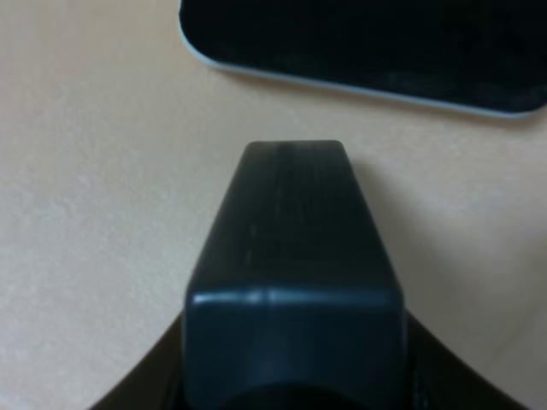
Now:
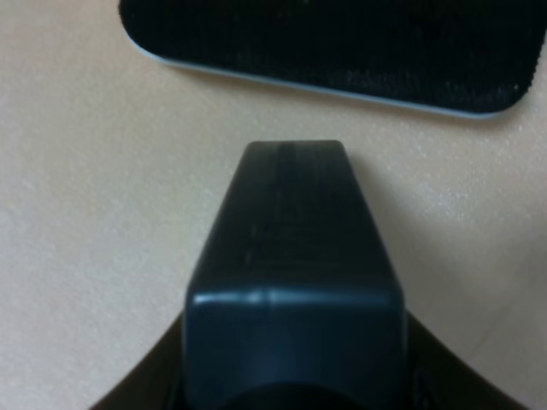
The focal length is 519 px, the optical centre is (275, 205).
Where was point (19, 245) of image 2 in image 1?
[73, 237]
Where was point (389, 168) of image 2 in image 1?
[423, 167]
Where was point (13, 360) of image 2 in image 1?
[63, 349]
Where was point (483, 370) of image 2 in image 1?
[514, 365]
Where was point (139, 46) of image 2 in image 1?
[195, 50]
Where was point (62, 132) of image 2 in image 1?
[117, 131]
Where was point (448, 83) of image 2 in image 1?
[484, 83]
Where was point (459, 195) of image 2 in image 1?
[491, 193]
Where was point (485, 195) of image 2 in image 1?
[517, 193]
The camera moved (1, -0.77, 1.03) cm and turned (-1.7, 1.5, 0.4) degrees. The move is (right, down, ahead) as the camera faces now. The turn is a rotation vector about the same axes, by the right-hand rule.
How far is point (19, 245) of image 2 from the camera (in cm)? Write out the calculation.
Same point in image 1: (73, 237)
Lens distortion: small
With the camera's turn undone = (73, 237) rotated by (1.7, -1.5, -0.4) degrees = (58, 223)
Disparity in x = 58 - 19 = 39 px
Pixels from centre = 58 - 275 = -217 px
Depth = (focal length · move right - pixels from centre · move ahead) / disparity = (519 · 1 - (-217) · 1.03) / 39 = (519 - (-223.51)) / 39 = 742.51 / 39 = 19.0 cm
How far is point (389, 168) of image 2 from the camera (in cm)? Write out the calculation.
Same point in image 1: (423, 167)
Lens distortion: small
With the camera's turn undone = (423, 167) rotated by (1.7, -1.5, -0.4) degrees = (408, 151)
Disparity in x = 408 - 389 = 19 px
Pixels from centre = 408 - 275 = 133 px
Depth = (focal length · move right - pixels from centre · move ahead) / disparity = (519 · 1 - 133 · 1.03) / 19 = (519 - 136.99) / 19 = 382.01 / 19 = 20.1 cm
